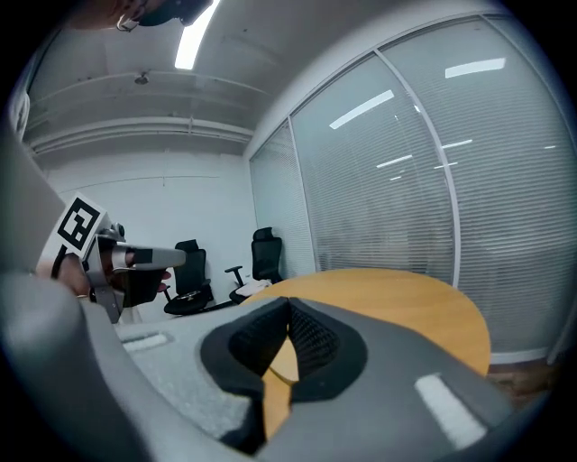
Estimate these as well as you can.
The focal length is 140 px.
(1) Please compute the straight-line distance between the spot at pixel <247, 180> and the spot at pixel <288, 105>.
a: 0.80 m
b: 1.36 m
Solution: b
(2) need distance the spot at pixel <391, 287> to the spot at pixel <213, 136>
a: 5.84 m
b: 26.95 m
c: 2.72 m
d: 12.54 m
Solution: c
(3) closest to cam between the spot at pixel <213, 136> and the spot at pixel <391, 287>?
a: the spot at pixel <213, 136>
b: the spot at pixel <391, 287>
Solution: b
